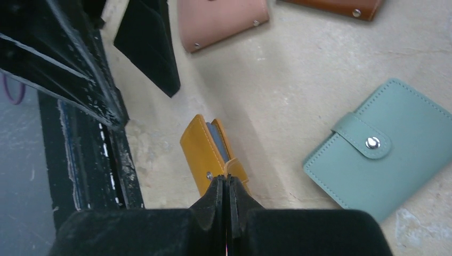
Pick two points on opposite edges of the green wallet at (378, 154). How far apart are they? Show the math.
Actual size ~ 10.4 cm
Edges: (331, 196), (437, 104)
Apparent size = sqrt((437 - 331)**2 + (196 - 104)**2) = 140 px
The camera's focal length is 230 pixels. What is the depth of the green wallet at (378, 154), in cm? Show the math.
Depth = focal length * actual size / apparent size = 230 * 10.4 / 140 = 17.1 cm
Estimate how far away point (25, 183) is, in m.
0.354
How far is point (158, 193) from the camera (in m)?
0.278
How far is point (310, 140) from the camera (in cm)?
22.6
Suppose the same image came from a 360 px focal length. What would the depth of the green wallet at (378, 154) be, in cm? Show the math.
Depth = focal length * actual size / apparent size = 360 * 10.4 / 140 = 26.7 cm
